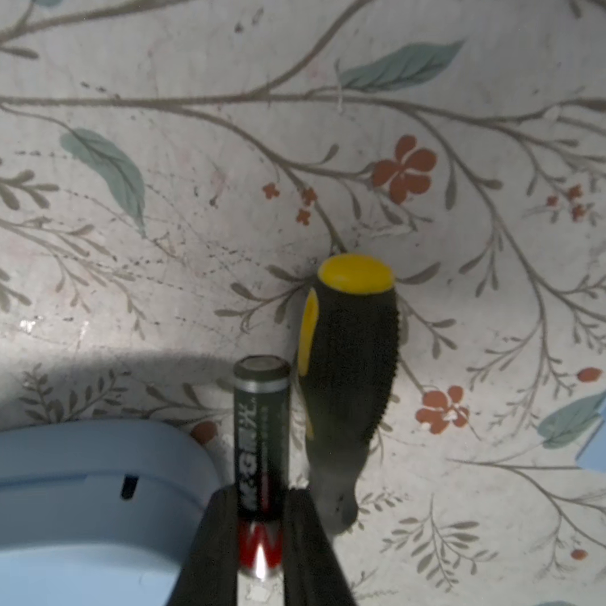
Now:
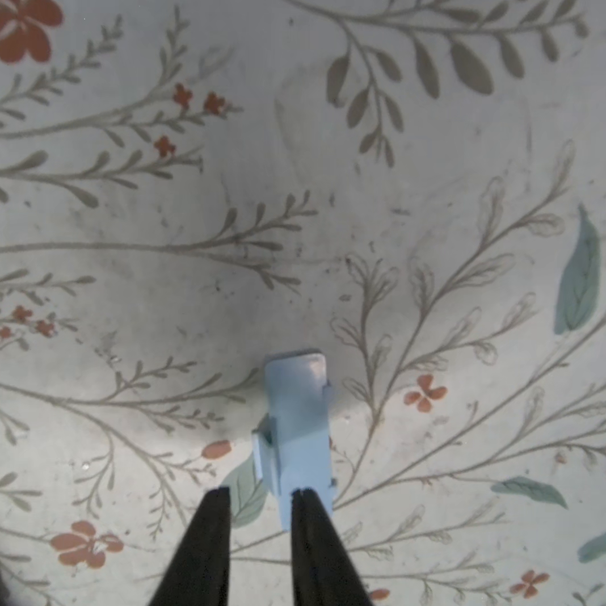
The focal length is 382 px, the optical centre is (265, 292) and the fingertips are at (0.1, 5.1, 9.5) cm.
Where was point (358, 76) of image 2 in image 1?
out of view
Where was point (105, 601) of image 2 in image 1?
[412, 467]
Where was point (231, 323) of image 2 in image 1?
out of view
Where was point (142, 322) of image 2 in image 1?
out of view
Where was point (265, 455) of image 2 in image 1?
out of view
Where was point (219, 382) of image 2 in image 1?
out of view
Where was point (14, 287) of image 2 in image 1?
[589, 168]
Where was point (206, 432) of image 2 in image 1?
[595, 356]
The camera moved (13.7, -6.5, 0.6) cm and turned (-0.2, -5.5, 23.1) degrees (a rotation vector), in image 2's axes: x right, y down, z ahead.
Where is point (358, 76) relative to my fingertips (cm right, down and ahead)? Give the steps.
In image 1: out of view, so can't triangulate
Depth ≈ 8.4 cm
Right of the camera ≈ 2.1 cm
Down from the camera ≈ -4.4 cm
Offset = (right, down, depth) - fingertips = (2.1, -4.4, 8.4) - (0.1, 5.1, 9.5) = (2.0, -9.5, -1.1) cm
Between the fingers? no
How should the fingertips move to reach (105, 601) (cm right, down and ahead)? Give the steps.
In image 1: (412, 467)
Lens distortion: small
Corrected for the turn = (412, 467) rotated by (0.2, 5.5, -23.1) degrees = (515, 392)
Disparity in x = 515 - 105 = 410 px
Pixels from centre = 515 - 265 = 250 px
Depth = (focal length × move right - pixels from centre × move ahead) / disparity = (382 × 13.7 - 250 × 0.6) / 410 = (5233.4 - 150) / 410 = 5083.4 / 410 = 12.4 cm
Right of the camera ≈ -5.2 cm
Down from the camera ≈ 9.4 cm
Offset = (right, down, depth) - fingertips = (-5.2, 9.4, 12.4) - (0.1, 5.1, 9.5) = (-5.3, 4.3, 2.9) cm
Between the fingers? no
